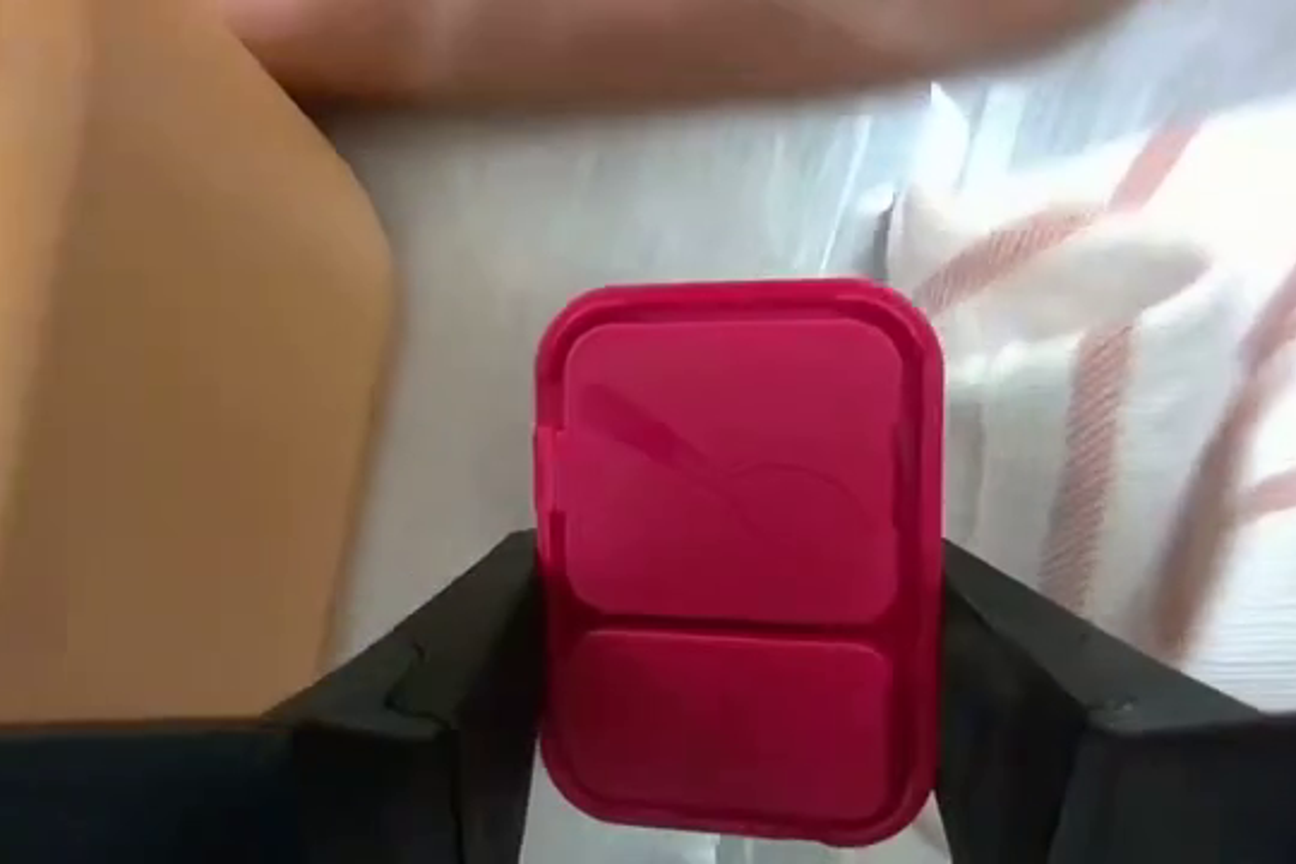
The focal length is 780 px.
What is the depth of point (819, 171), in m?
0.18
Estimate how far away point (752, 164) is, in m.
0.18
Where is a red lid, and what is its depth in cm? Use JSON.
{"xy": [742, 394], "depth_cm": 8.5}
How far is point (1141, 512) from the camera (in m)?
0.10
